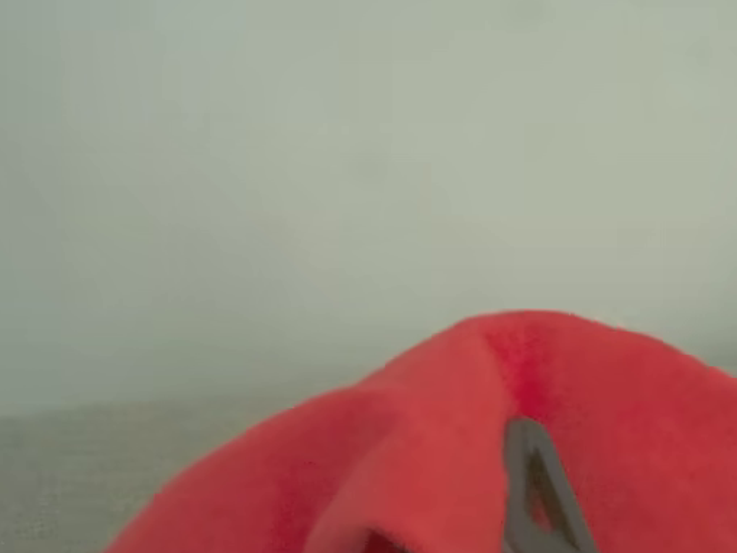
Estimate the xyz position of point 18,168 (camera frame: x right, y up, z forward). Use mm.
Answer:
(-160, 47, 383)

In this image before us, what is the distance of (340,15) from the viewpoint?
37.0cm

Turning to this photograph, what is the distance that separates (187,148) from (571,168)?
0.700ft

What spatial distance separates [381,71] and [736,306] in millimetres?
334

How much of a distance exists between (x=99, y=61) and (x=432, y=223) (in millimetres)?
181

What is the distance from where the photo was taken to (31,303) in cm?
41.9

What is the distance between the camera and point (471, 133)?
411mm

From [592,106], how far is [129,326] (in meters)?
0.294

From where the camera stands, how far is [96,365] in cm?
44.8

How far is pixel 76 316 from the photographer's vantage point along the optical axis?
428 mm

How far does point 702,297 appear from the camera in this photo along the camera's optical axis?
51.0 cm

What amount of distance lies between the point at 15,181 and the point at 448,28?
221mm

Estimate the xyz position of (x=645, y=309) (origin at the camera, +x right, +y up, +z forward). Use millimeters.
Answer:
(206, -20, 506)

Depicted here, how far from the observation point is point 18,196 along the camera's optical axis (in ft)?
1.275

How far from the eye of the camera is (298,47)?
14.74 inches

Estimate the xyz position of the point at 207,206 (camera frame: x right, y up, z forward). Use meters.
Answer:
(-0.081, 0.034, 0.408)

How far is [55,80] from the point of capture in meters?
0.365

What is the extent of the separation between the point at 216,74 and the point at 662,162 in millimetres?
263
